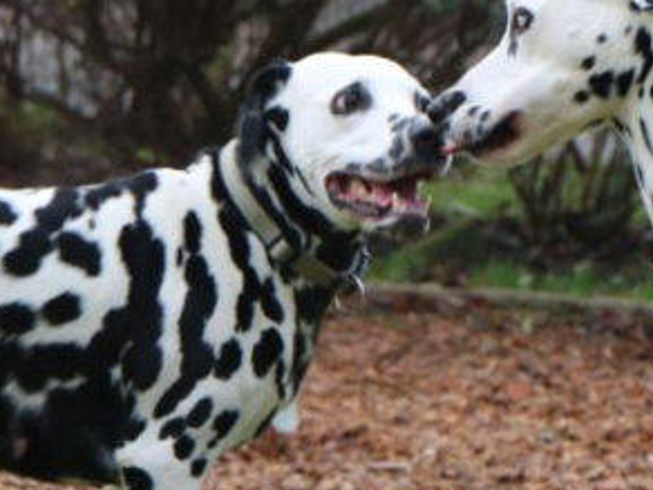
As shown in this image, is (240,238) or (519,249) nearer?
(240,238)

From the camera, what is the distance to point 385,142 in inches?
201

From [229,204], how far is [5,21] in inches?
238

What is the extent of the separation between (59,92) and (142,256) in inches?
251

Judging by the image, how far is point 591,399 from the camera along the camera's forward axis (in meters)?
9.15

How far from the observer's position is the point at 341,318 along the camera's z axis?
33.8 feet

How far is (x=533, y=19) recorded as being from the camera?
180 inches

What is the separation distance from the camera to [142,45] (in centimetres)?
1075

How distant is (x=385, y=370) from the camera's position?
9.51 metres

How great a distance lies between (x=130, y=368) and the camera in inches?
199

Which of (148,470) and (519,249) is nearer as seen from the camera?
(148,470)

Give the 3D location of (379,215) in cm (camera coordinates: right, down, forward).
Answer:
(10, -5, 508)

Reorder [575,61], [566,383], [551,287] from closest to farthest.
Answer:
[575,61], [566,383], [551,287]

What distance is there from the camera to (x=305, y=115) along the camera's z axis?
5.17 metres

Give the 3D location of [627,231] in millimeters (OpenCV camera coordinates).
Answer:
(1270, -57, 11323)

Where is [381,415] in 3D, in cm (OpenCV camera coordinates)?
(18, 56, 881)

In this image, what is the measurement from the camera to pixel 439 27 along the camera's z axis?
419 inches

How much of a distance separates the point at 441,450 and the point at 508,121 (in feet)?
12.5

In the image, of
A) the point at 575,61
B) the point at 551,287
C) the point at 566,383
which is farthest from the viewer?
the point at 551,287

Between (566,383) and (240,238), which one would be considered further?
(566,383)

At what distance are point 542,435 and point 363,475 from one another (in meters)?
0.83

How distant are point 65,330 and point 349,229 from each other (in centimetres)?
57

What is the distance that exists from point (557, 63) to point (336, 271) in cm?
82
